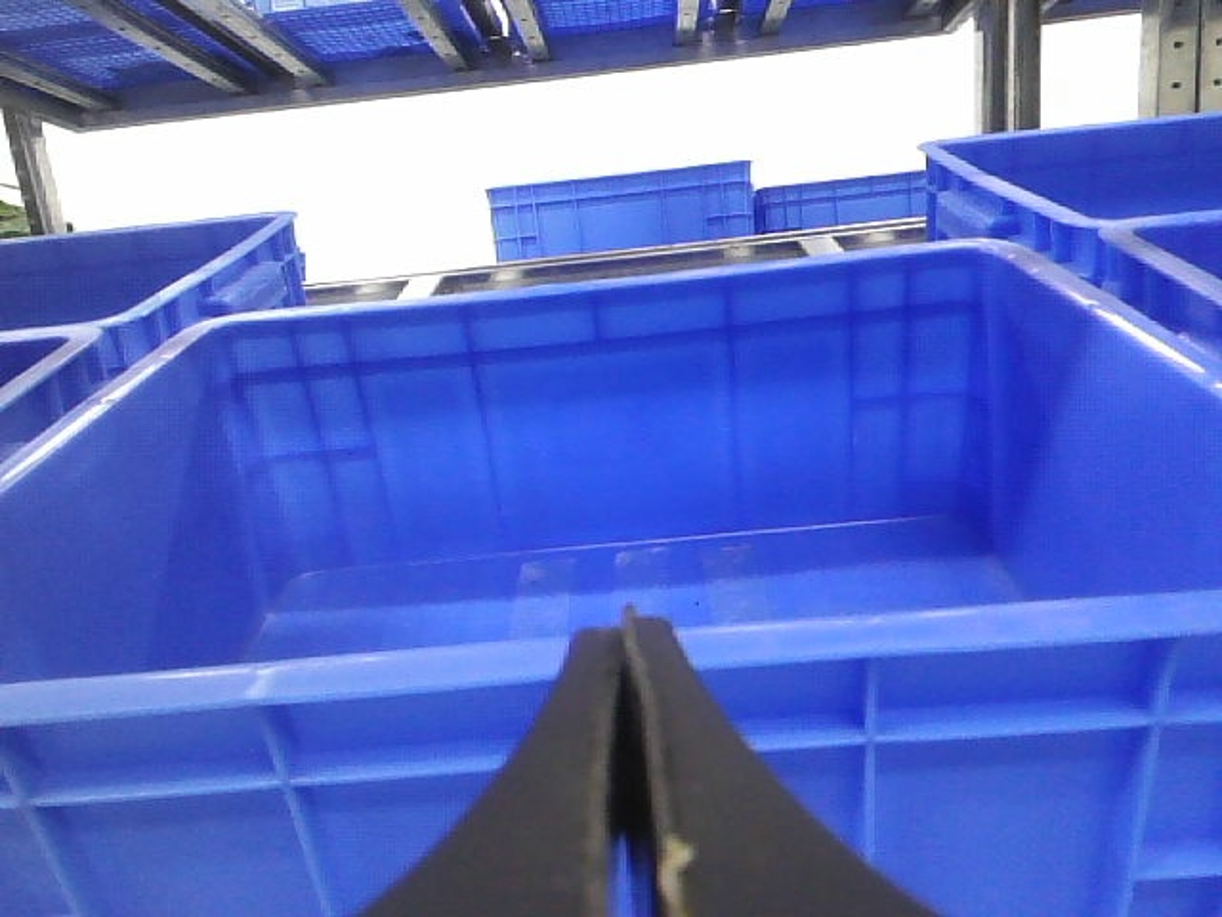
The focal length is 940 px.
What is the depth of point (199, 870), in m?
0.239
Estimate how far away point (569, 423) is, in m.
0.525
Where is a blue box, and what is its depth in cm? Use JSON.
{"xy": [867, 199], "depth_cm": 190.5}
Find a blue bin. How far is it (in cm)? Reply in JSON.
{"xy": [701, 201], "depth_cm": 156.6}
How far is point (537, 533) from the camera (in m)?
0.554
